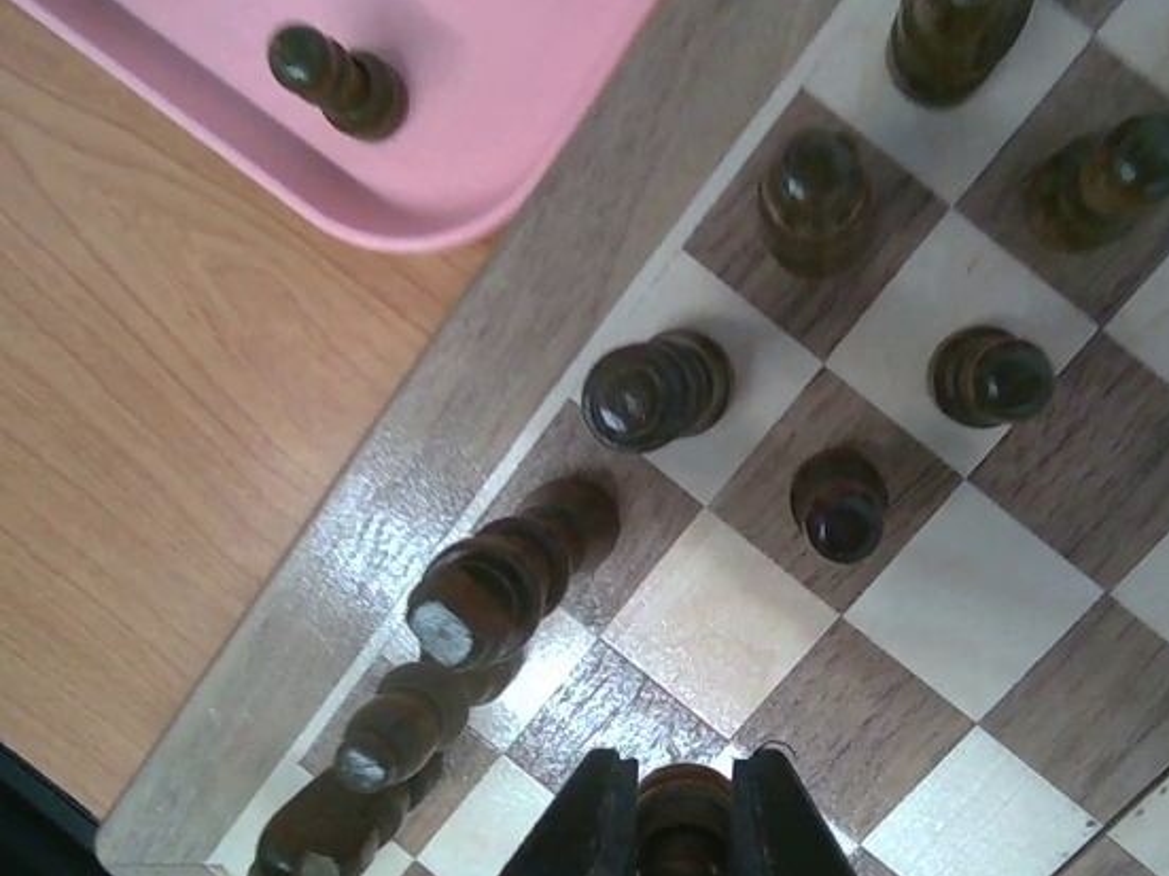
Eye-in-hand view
the dark pawn at (355, 90) end-to-end length: 26 millimeters.
